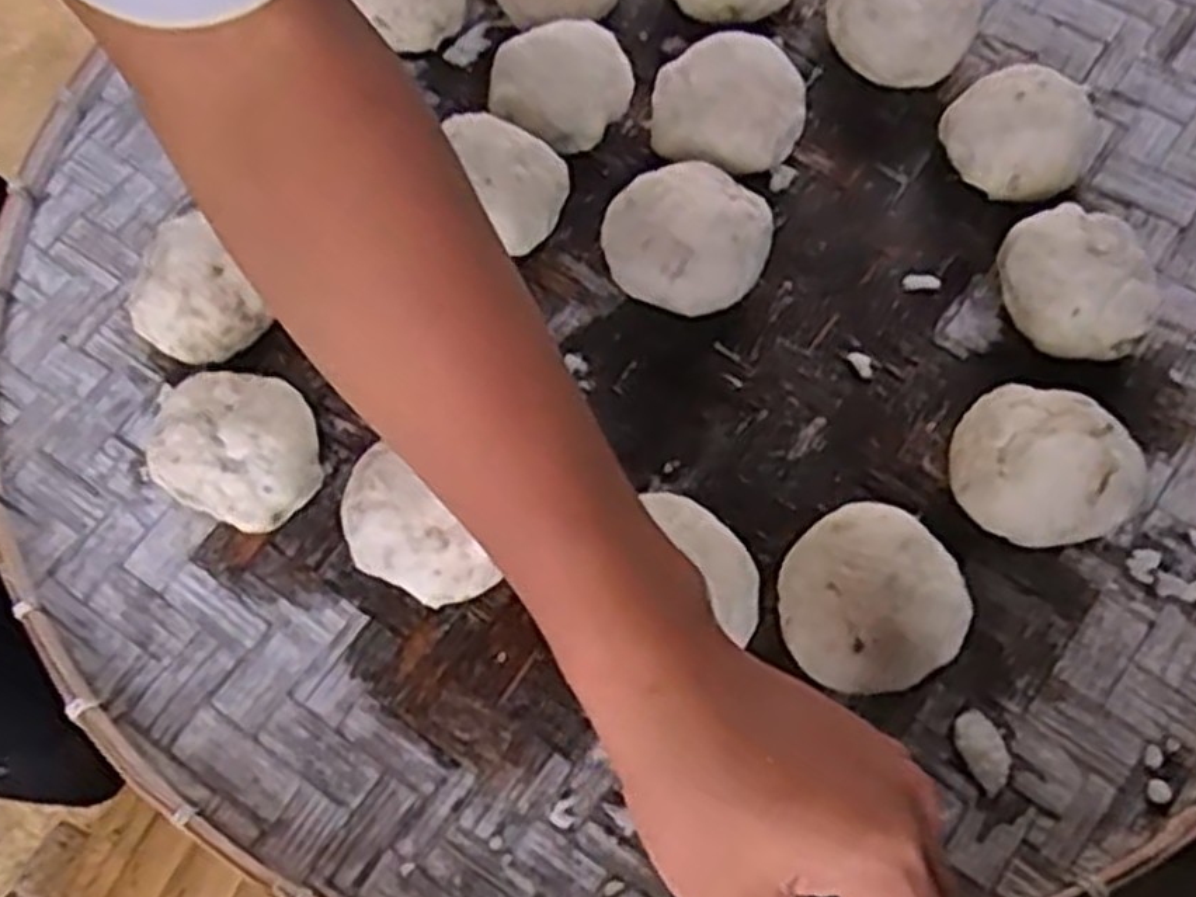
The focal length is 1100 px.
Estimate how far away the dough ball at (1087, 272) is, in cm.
54.3
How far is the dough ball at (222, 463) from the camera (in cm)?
51.2
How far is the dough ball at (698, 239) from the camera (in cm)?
55.0
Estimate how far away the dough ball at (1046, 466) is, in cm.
49.9
